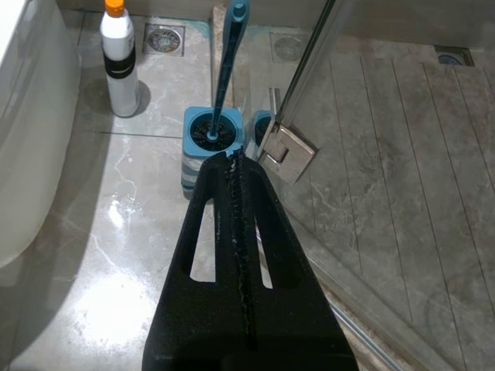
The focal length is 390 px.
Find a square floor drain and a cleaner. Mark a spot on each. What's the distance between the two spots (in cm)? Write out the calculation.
Square floor drain: at (164, 36), depth ~ 94.4 cm
Cleaner: at (118, 38), depth ~ 65.5 cm
Offset across the image ~ 12.7 cm
Depth offset = 94.4 - 65.5 = 28.9 cm
Total distance = sqrt(offset across the image**2 + depth offset**2) = sqrt(12.7**2 + 28.9**2) = 31.6 cm
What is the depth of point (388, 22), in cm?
29.8
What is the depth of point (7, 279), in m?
0.69
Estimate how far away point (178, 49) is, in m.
0.93
